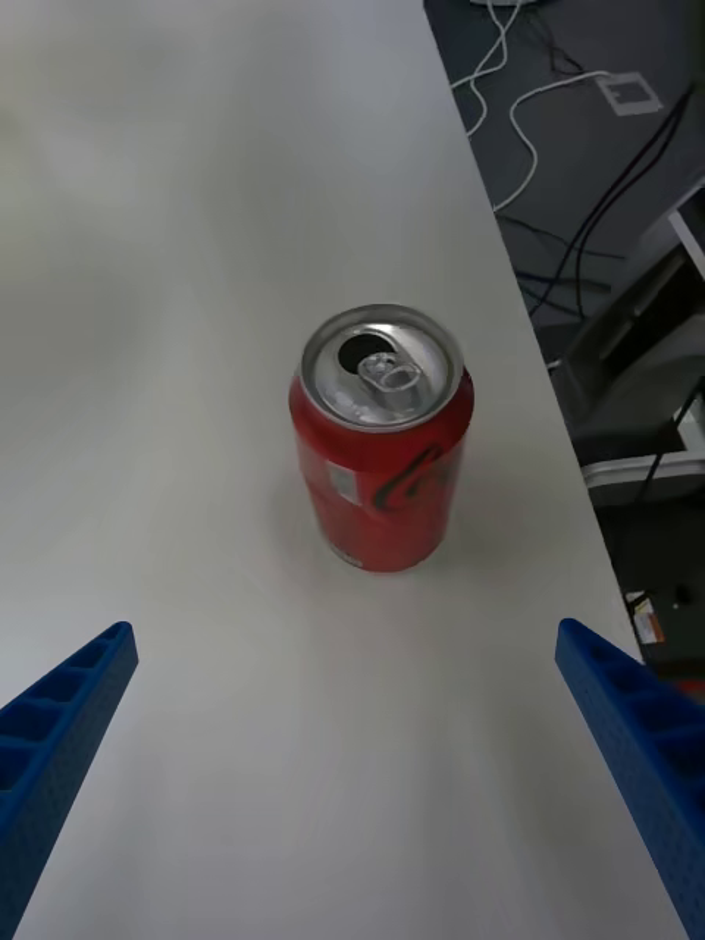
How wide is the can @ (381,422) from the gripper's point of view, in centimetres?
Somewhere near 6.0 cm.
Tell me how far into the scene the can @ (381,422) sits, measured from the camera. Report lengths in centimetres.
Roughly 18.5 cm.
